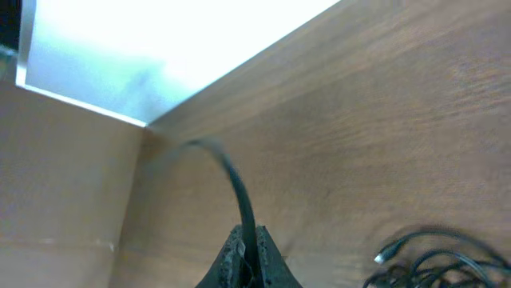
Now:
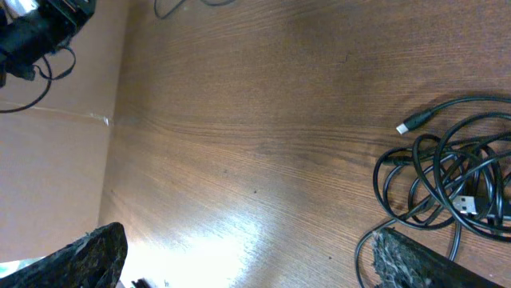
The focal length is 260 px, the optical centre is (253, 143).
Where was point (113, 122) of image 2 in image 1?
[119, 247]
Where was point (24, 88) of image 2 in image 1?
[40, 221]
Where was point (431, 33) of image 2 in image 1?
[384, 177]
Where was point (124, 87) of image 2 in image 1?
[133, 212]
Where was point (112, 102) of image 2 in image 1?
[119, 226]
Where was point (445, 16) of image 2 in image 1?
[391, 165]
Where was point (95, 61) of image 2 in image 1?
[109, 189]
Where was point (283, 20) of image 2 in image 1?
[273, 161]
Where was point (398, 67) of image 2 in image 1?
[367, 203]
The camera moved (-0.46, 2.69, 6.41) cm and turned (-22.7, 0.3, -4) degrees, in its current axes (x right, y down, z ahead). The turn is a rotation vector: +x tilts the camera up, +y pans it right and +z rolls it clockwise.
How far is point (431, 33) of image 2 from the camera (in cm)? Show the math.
Match in image 1: (384, 177)
Lens distortion: small
Without the rotation = (384, 177) rotated by (22.7, -0.3, 4) degrees = (386, 82)
Parallax in y = 82 - 33 = 49 px
Pixels from centre = 82 - 143 = -61 px
Depth = (focal length * move down - pixels from centre * move ahead) / parallax = (260 * 2.69 - (-61) * 6.41) / 49 = (699.4 - (-391.01)) / 49 = 1090.41 / 49 = 22.3 cm
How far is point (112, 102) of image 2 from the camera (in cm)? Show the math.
Match in image 1: (119, 226)
Lens distortion: small
Without the rotation = (119, 226) rotated by (22.7, -0.3, 4) degrees = (121, 111)
Parallax in x = 121 - 112 = 9 px, too small to triangulate
Estimated depth ~ 79.9 cm
